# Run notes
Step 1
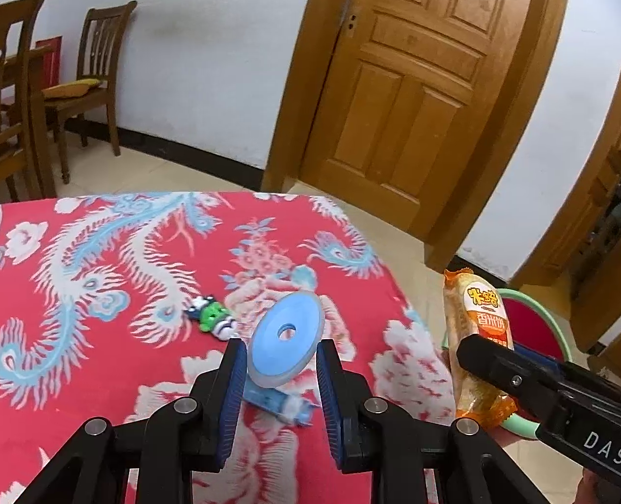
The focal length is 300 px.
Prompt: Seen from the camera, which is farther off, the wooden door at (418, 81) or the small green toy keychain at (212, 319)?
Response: the wooden door

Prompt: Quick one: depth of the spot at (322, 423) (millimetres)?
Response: 196 mm

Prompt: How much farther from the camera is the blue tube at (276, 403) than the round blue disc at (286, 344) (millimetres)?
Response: 58 mm

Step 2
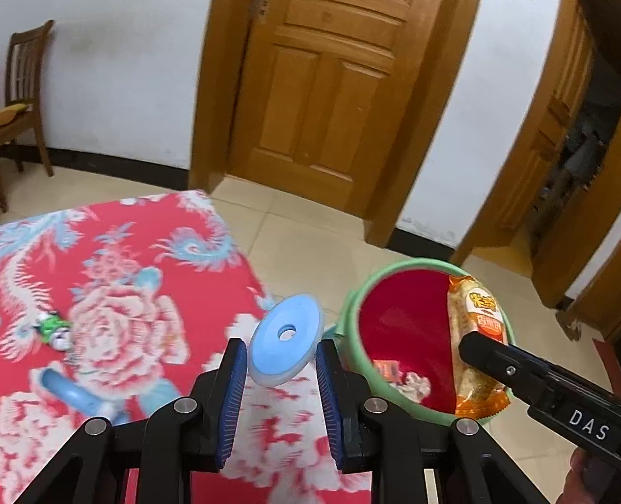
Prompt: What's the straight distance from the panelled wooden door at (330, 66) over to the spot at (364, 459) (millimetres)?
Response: 1439 mm

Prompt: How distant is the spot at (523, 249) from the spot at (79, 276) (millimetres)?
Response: 2684 mm

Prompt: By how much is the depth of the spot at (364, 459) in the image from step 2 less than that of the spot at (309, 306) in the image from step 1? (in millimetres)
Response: 76 mm

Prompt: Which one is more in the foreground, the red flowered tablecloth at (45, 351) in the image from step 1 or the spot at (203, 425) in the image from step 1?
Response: the spot at (203, 425) in the image from step 1

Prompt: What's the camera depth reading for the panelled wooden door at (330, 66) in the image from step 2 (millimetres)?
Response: 1190 mm

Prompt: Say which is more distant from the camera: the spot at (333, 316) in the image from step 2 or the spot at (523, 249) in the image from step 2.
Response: the spot at (523, 249) in the image from step 2

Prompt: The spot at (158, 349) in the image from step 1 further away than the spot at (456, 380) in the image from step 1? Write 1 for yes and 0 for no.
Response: 1

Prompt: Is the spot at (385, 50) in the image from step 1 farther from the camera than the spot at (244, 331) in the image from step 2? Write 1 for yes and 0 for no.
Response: 1

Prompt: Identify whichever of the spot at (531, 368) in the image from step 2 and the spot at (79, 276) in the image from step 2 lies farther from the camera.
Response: the spot at (79, 276) in the image from step 2

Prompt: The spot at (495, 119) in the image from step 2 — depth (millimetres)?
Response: 996 mm

